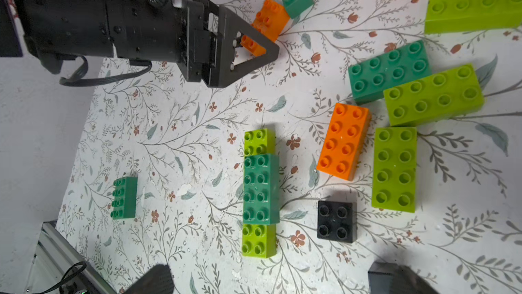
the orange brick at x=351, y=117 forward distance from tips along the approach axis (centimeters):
14.0
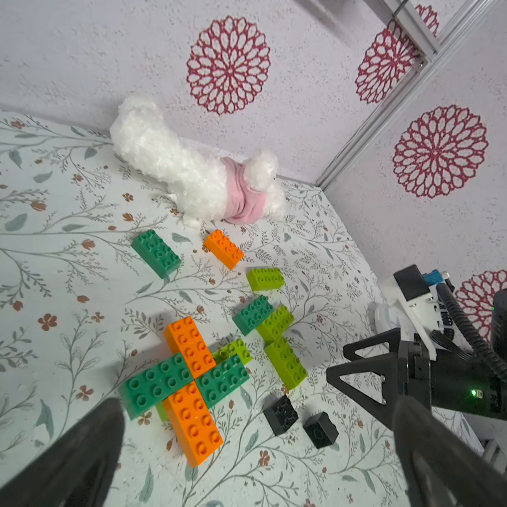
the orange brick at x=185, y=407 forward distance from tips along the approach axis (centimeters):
13.0
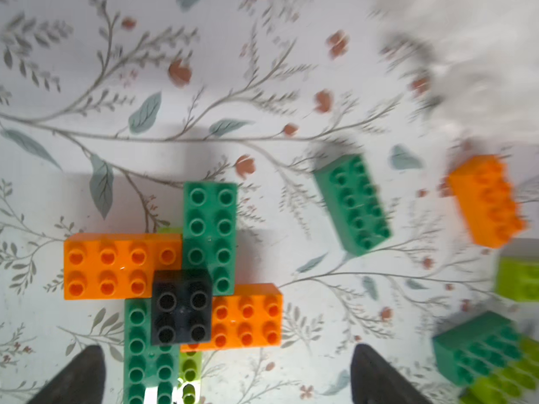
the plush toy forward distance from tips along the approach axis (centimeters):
6.8
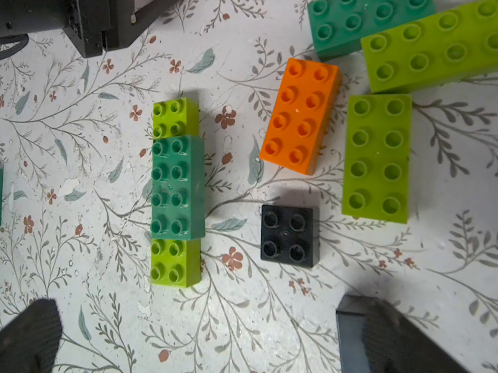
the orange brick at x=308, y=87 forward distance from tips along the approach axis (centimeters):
12.6
